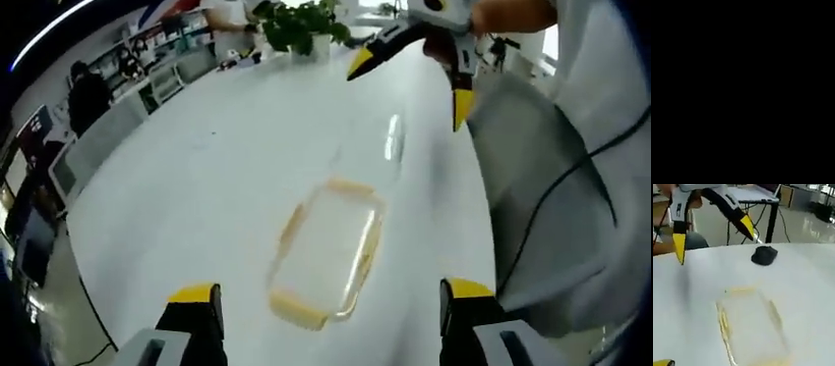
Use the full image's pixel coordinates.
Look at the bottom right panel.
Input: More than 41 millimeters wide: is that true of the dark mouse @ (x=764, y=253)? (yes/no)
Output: Yes
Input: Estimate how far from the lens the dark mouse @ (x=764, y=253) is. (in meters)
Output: 0.465 meters
